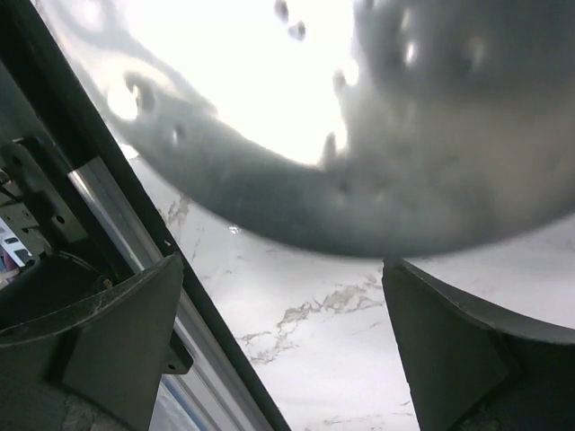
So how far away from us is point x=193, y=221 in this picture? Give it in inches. about 7.9 in
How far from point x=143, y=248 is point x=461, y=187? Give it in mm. about 197 mm
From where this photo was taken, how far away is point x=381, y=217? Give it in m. about 0.163 m
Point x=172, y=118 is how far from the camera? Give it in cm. about 16.9 cm
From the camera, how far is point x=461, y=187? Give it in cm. about 14.5 cm
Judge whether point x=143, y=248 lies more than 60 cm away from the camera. no
